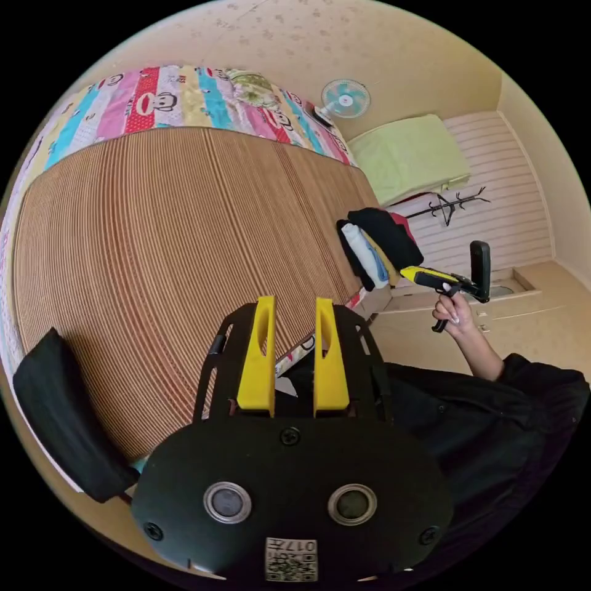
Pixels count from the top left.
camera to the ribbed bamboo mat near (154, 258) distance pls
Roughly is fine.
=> 33cm
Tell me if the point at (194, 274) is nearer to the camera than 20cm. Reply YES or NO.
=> NO
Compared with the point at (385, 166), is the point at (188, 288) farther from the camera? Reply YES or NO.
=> NO
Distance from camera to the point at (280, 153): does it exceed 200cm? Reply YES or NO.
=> NO
